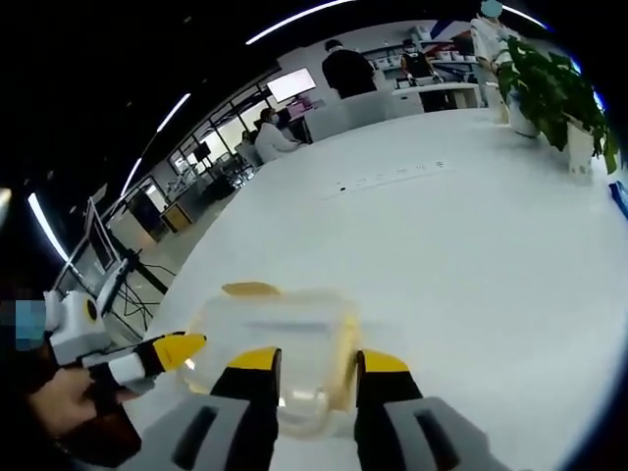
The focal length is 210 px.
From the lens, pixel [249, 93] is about one hundred forty-two inches away.
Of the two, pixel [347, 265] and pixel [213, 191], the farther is pixel [213, 191].
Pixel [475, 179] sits ten inches from the camera.
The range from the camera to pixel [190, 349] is five inches.
